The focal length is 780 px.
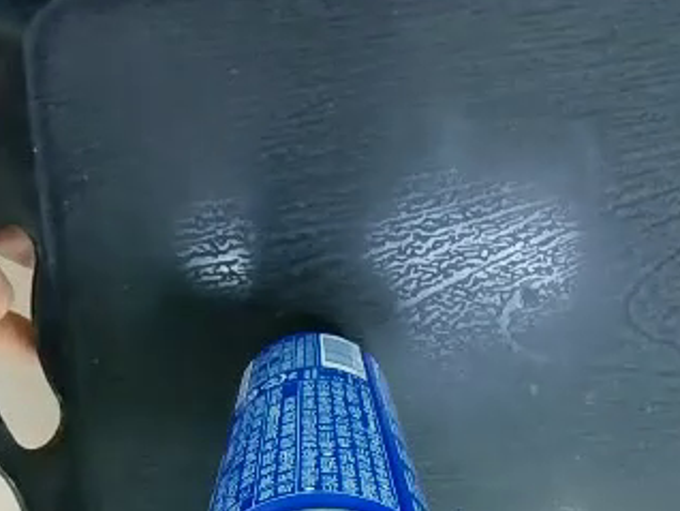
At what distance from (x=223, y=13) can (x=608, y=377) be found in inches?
8.20

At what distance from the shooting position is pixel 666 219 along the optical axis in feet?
0.968

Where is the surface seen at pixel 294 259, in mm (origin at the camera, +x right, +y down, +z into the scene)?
(-17, 2, 293)

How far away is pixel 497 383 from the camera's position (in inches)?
11.98

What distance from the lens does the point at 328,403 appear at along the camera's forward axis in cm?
18.5

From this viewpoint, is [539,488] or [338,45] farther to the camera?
[539,488]

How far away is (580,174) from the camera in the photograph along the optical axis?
0.291 metres

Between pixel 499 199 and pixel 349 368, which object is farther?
pixel 499 199

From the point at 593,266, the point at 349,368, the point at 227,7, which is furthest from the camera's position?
the point at 593,266

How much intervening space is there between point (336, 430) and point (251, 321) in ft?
0.448

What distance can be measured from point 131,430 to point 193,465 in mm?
29

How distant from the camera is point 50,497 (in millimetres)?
287

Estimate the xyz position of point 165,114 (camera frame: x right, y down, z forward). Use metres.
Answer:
(-0.064, -0.054, 0.282)

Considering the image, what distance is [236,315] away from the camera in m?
0.296

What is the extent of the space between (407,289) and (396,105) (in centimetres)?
7.0

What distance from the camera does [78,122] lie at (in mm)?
281

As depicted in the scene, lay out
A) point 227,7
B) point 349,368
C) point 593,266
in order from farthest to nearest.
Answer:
point 593,266, point 227,7, point 349,368

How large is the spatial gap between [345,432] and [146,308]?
0.500 ft

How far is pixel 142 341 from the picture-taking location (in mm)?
296

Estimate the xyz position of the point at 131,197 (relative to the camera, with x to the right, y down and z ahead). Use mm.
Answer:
(-78, -23, 287)

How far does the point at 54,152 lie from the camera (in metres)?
0.283

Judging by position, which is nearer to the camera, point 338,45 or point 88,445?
point 338,45
